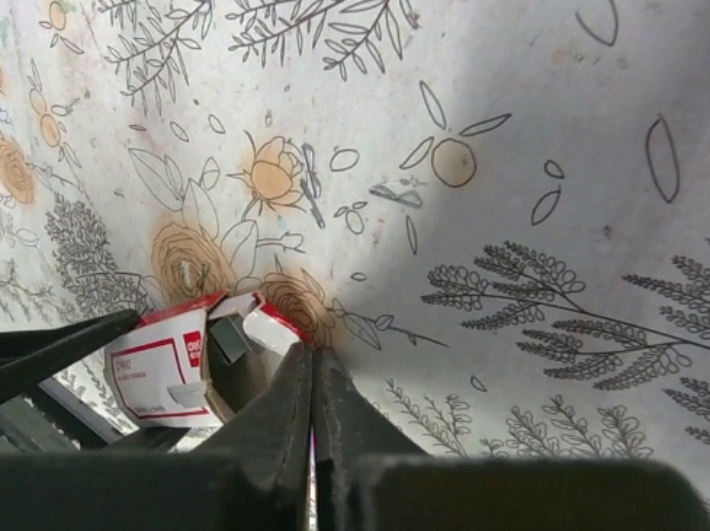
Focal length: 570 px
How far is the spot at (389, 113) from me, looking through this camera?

approx. 114 millimeters

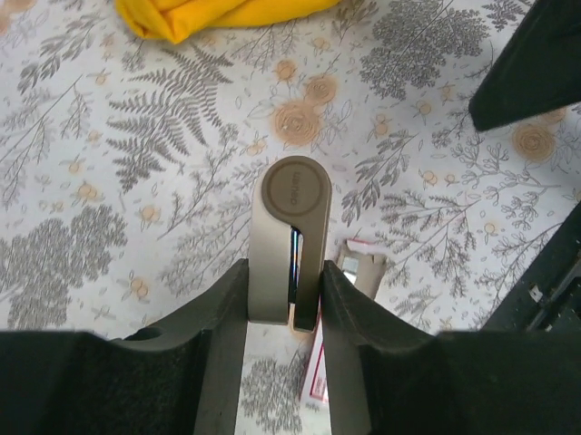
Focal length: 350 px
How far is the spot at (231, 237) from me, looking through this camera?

approx. 299 millimeters

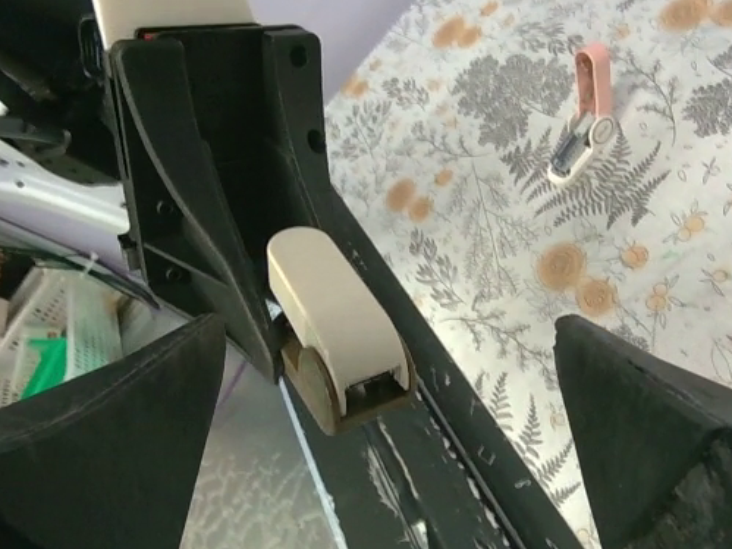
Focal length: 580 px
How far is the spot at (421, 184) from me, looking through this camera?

approx. 589 millimeters

